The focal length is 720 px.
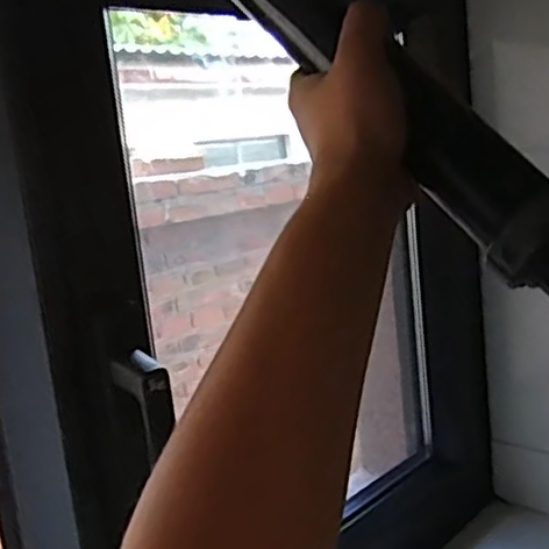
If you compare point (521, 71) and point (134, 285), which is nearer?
point (134, 285)

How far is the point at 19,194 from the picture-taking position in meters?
0.525

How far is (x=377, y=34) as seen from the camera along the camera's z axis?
388 mm

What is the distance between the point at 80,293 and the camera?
0.553m

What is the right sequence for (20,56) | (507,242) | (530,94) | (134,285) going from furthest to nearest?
1. (530,94)
2. (134,285)
3. (20,56)
4. (507,242)

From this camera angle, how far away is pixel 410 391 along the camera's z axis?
0.963 metres

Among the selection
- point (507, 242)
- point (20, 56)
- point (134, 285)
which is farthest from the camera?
point (134, 285)

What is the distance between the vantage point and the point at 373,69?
0.384 metres

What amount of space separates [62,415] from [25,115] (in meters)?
0.217

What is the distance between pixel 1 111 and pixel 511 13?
2.087 ft

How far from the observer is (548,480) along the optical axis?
37.10 inches

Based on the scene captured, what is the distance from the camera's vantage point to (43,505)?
56.5 centimetres

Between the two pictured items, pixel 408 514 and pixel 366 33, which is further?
pixel 408 514

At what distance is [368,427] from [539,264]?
2.792 feet

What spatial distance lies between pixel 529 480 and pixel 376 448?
0.899 ft

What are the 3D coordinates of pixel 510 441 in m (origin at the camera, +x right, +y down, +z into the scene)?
(0.326, 0.231, 0.968)

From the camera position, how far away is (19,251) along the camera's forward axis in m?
0.533

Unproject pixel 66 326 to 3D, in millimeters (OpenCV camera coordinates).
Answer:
(-148, 37, 549)

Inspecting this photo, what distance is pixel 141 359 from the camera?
1.829 ft

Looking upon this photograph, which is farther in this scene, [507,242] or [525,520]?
[525,520]

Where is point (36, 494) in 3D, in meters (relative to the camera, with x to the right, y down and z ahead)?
(-0.173, 0.162, 0.566)

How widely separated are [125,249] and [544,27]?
0.592 metres

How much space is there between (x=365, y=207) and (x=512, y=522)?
29.54 inches
